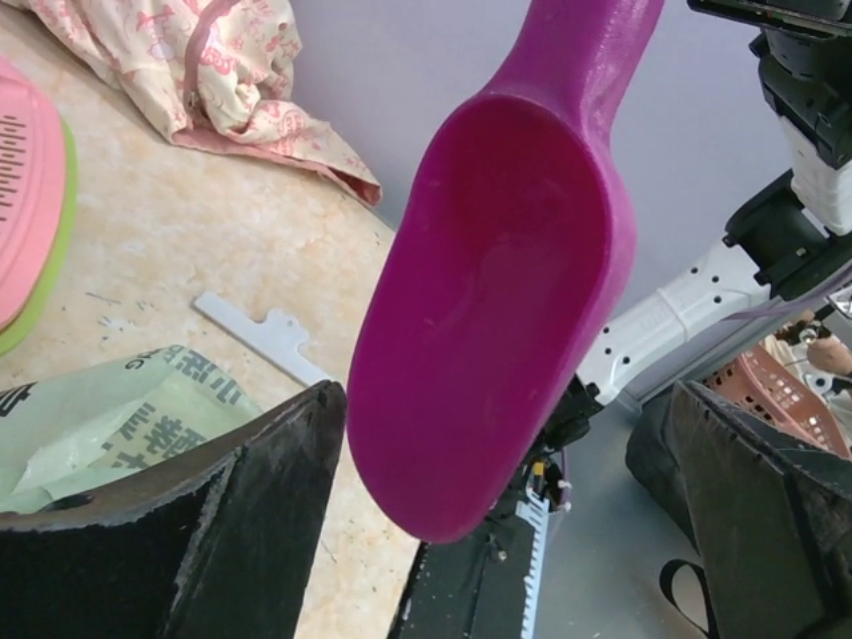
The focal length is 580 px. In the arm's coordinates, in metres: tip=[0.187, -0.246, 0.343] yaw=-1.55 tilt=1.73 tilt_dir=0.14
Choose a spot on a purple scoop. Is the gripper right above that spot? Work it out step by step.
Purple scoop: at (510, 260)
Spot straight below the gripper: (505, 394)
Error right in the picture ≈ -0.021 m
Error up in the picture ≈ 0.005 m
Picture right, in the arm's axes = (cos(yaw), sin(yaw)) = (cos(-1.55), sin(-1.55)) = (0.021, -1.000)
Picture up, in the arm's axes = (-sin(yaw), cos(yaw)) = (1.000, 0.021)
Move = error right × picture right + error up × picture up = -0.021 × (0.021, -1.000) + 0.005 × (1.000, 0.021) = (0.005, 0.021) m
New position = tip + move = (0.187, -0.246) + (0.005, 0.021) = (0.192, -0.225) m
Distance to move = √(0.005² + 0.021²) = 0.022 m
Lined up (within 0.02 m)? 0.022 ≥ 0.02, so no
